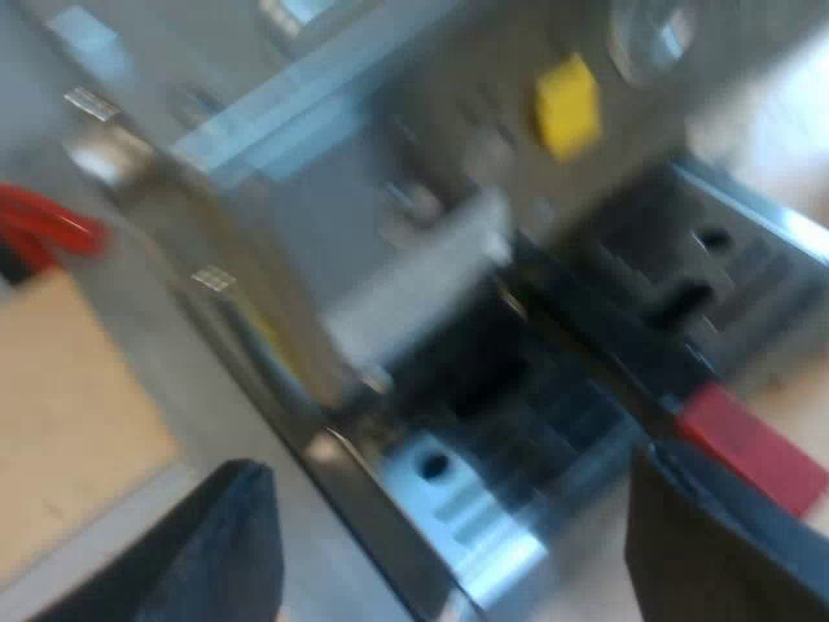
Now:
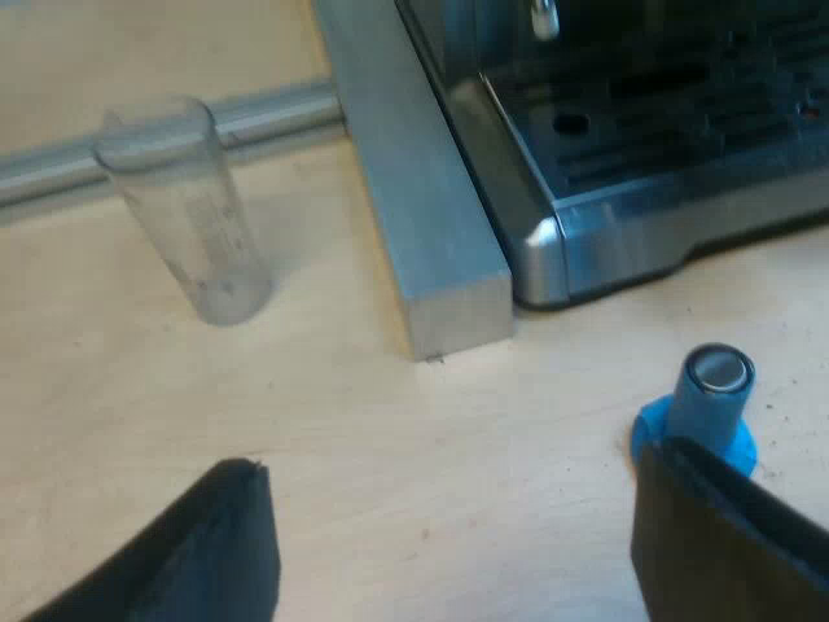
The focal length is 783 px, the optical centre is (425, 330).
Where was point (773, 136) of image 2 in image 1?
[608, 425]
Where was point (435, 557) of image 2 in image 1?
out of view
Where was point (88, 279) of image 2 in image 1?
out of view
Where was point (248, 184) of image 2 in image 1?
hidden
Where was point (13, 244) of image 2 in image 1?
out of view
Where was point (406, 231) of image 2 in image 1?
out of view
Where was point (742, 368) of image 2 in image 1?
out of view
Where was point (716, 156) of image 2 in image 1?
[570, 464]
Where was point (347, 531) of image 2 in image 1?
out of view
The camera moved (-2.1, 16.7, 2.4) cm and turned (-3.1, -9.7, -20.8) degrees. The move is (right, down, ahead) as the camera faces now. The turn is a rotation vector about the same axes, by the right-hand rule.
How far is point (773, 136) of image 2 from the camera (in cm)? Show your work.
Same point in image 1: (608, 425)
Lens distortion: small
Without the rotation = (608, 425) rotated by (3.1, 9.7, 20.8) degrees = (709, 473)
Shift in y = 473 - 136 = 337 px
Pixels from centre = 473 - 330 = 143 px
Depth = (focal length * move down - pixels from centre * move ahead) / shift = (783 * 16.7 - 143 * 2.4) / 337 = (13076.1 - 343.2) / 337 = 12732.9 / 337 = 37.8 cm
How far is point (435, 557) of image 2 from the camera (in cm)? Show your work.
Same point in image 1: out of view, so can't triangulate
Depth by eye: about 32.8 cm
